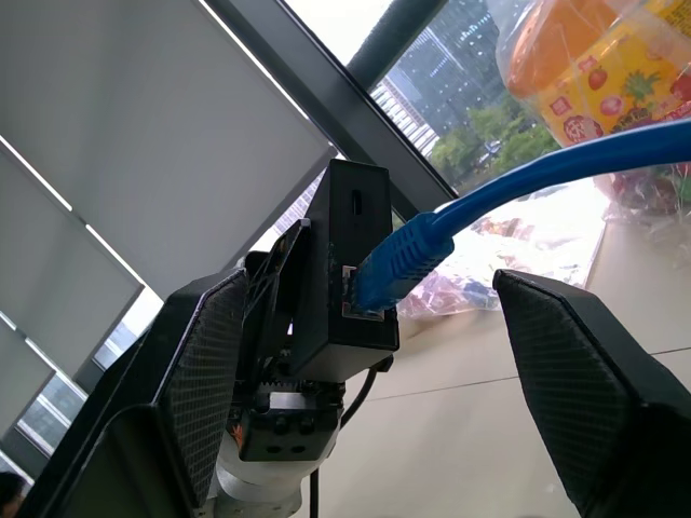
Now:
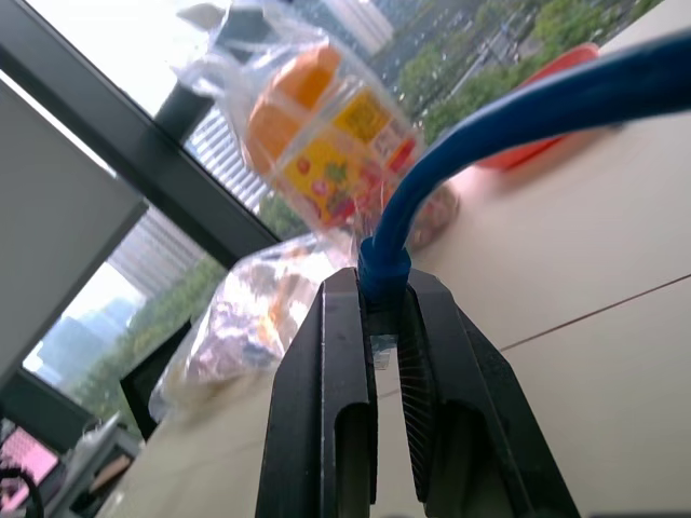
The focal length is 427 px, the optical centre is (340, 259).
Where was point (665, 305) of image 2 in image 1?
out of view
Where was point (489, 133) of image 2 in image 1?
on the gripper
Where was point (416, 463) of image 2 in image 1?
on the gripper
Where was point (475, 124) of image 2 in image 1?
on the gripper
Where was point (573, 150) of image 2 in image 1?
out of view
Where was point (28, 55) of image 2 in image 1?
[244, 5]
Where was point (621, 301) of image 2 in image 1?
out of view
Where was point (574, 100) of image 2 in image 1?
on the gripper
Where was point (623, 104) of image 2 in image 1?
on the gripper
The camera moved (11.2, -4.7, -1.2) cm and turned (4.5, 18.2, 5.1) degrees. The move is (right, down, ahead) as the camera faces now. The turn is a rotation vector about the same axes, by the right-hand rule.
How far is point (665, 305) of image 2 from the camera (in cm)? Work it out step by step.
Match in image 1: out of view, so can't triangulate
Estimated depth ≈ 19.0 cm
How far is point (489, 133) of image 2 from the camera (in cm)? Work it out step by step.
Match in image 1: it moves with the camera, so can't triangulate
Estimated depth ≈ 5.5 cm
